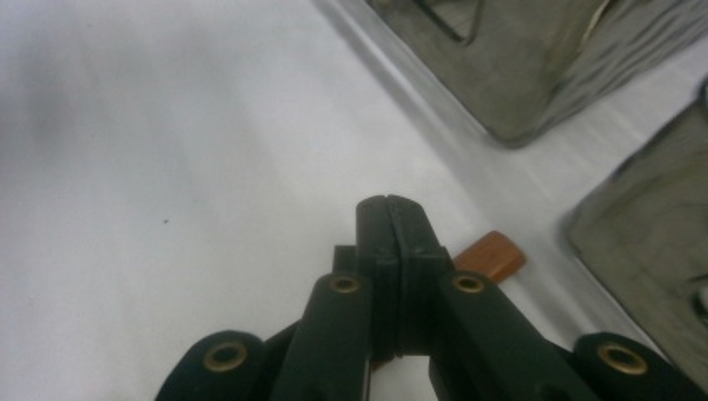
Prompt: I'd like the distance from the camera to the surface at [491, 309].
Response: 0.062 metres

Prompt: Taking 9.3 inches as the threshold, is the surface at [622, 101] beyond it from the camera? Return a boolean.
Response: false

